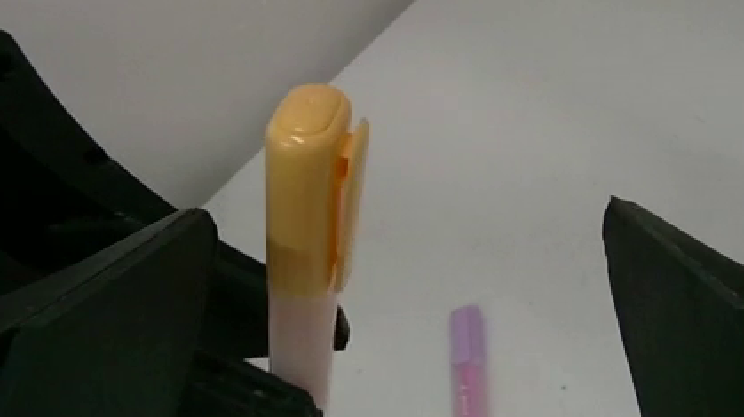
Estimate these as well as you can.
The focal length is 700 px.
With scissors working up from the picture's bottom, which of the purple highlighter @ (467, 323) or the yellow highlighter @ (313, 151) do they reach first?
The purple highlighter.
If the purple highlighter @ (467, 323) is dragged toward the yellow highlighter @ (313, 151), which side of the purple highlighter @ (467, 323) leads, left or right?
Left.
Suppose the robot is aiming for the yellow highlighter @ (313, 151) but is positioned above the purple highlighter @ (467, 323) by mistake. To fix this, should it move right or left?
Left.
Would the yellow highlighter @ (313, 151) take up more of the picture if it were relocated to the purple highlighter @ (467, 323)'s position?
No.
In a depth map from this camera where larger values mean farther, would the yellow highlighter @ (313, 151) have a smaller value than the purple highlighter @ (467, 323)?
Yes.
